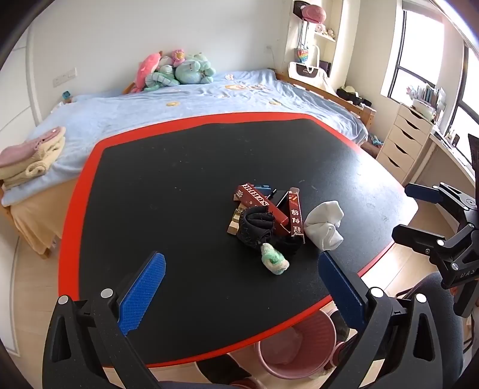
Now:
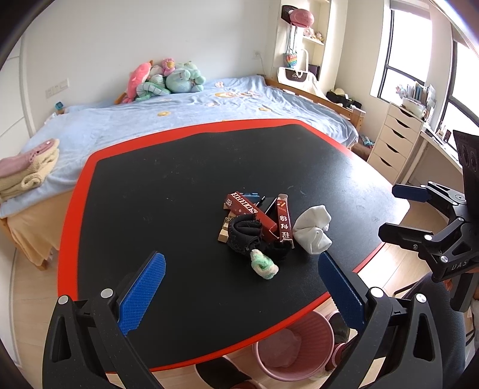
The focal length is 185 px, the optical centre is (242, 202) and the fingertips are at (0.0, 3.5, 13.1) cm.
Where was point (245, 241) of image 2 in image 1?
[257, 234]
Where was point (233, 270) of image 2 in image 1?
[240, 265]
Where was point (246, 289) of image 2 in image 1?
[254, 285]
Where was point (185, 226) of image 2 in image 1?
[193, 217]
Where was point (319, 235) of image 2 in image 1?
[331, 231]
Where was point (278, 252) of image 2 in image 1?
[289, 247]
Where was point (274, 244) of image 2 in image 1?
[285, 238]
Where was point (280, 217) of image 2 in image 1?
[291, 210]
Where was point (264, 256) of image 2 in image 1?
[275, 251]
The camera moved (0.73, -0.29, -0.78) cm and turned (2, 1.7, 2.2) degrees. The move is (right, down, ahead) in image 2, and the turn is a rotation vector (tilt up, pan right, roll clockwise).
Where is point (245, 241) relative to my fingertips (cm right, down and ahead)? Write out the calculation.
In image 1: (257, 234)
Lens distortion: small
With the camera's turn undone = (257, 234) rotated by (-2, -1.7, -2.2) degrees = (253, 240)
Parallax in x = 253 - 245 = 8 px, too small to triangulate
Estimated depth ≈ 18.1 cm
Right of the camera = (x - centre x) × depth / focal length = (245 - 242) × 18.1 / 185 = 0.3 cm
Down from the camera = (y - centre y) × depth / focal length = (241 - 202) × 18.1 / 185 = 3.8 cm
From the fingertips = (right, down, depth) - fingertips = (0.3, 3.8, 18.1) - (0.0, 3.5, 13.1) = (0.3, 0.3, 5.0) cm
Would the fingertips close on that exact spot? no
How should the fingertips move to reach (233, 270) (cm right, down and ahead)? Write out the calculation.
In image 1: (240, 265)
Lens distortion: small
With the camera's turn undone = (240, 265) rotated by (-2, -1.7, -2.2) degrees = (237, 272)
Parallax in x = 237 - 233 = 4 px, too small to triangulate
Estimated depth ≈ 20.6 cm
Right of the camera ≈ -1.1 cm
Down from the camera ≈ 8.0 cm
From the fingertips = (right, down, depth) - fingertips = (-1.1, 8.0, 20.6) - (0.0, 3.5, 13.1) = (-1.1, 4.5, 7.5) cm
Would the fingertips close on that exact spot? no
